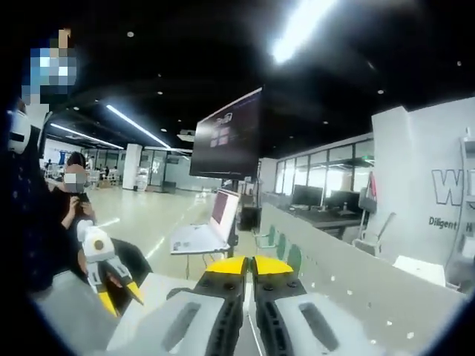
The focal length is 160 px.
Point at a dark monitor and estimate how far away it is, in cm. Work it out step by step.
Position in the image: (304, 196)
Endpoints: (306, 205), (308, 186)
Apparent span = sqrt((308 - 306)**2 + (205 - 186)**2) = 19 px
Actual span ~ 33.7 cm
Depth = focal length * actual span / apparent span = 160 * 33.7 / 19 = 283.8 cm
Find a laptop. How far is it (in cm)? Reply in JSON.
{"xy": [208, 237], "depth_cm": 74.3}
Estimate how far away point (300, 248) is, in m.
0.18
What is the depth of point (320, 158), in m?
4.51
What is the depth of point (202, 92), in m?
2.39
